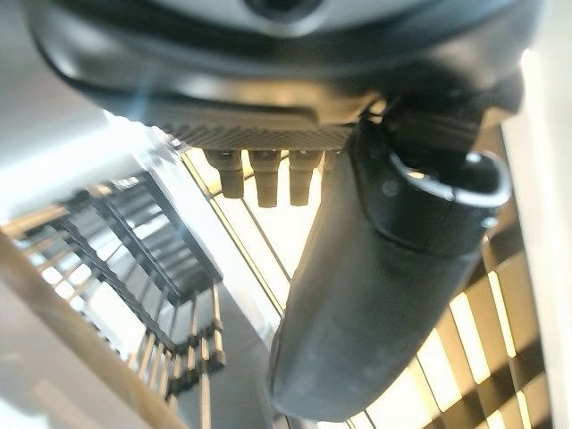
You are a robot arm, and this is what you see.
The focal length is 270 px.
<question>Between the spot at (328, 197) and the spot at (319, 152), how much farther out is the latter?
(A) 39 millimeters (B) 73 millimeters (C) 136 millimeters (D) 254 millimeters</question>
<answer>(A)</answer>
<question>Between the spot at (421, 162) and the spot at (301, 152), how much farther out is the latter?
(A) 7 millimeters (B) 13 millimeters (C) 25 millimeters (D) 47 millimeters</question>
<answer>(D)</answer>
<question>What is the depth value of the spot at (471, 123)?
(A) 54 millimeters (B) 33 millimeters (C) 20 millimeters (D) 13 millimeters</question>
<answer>(A)</answer>
